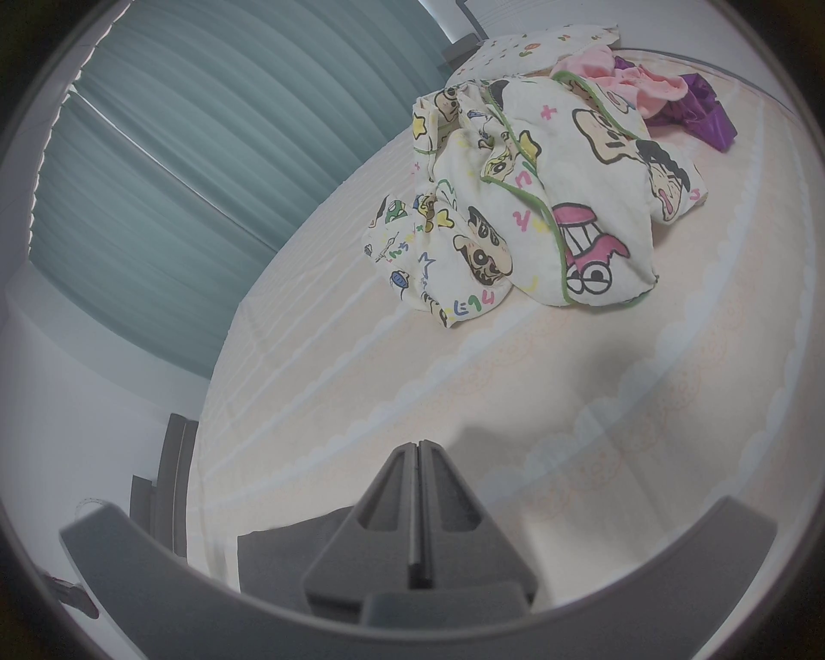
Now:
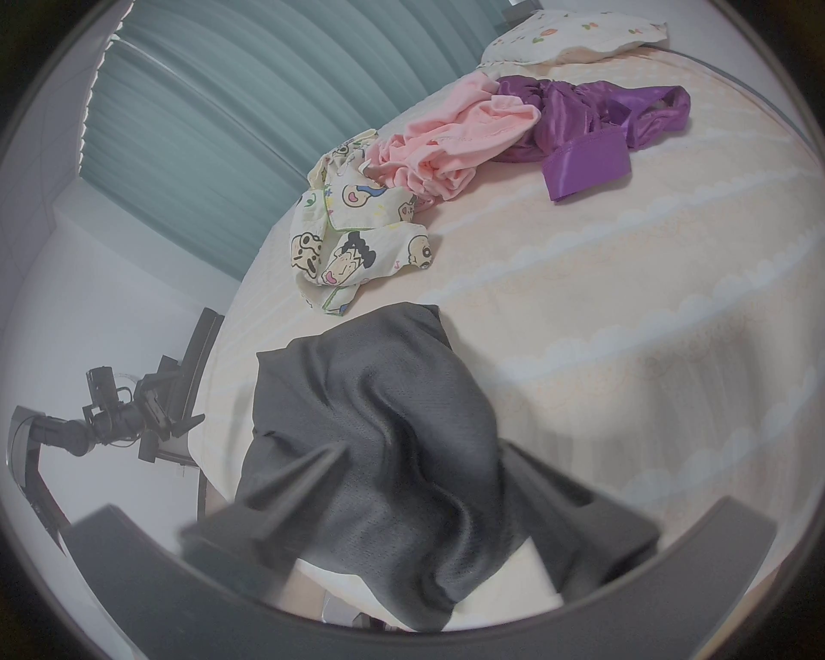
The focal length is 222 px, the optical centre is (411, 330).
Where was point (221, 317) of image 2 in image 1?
[193, 423]
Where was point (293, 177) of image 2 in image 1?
[258, 249]
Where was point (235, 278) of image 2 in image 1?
[201, 375]
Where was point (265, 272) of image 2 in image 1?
[254, 346]
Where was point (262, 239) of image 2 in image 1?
[228, 326]
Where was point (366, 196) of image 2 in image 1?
[624, 106]
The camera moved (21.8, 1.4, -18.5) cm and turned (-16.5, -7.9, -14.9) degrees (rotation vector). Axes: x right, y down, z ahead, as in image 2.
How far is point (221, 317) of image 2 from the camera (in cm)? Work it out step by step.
In image 1: (193, 423)
Lens distortion: too large to triangulate
Depth ≈ 192.4 cm
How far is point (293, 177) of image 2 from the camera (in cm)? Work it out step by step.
In image 1: (258, 249)
Lens distortion: too large to triangulate
Depth ≈ 129.2 cm
